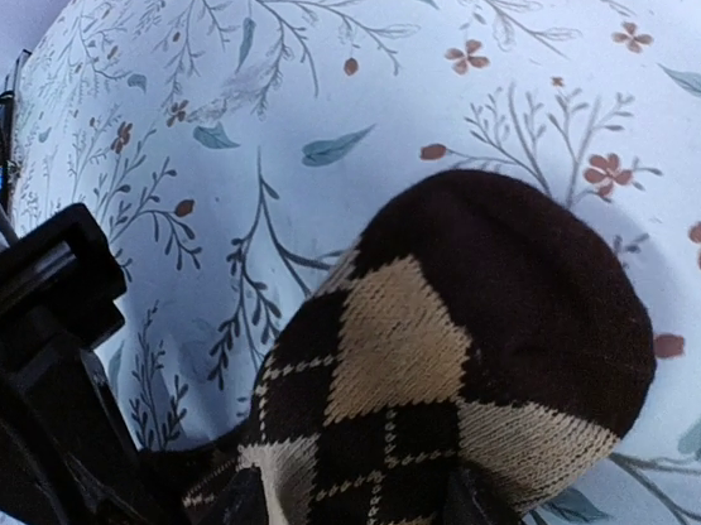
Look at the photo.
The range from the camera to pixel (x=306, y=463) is 90 mm.
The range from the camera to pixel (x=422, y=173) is 121 mm.
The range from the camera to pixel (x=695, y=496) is 70 mm.
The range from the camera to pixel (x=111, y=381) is 162 mm.
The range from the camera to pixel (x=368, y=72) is 139 mm.
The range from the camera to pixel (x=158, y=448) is 142 mm.
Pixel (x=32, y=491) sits 77 mm from the camera.
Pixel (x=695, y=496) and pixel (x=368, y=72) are 160 mm apart.
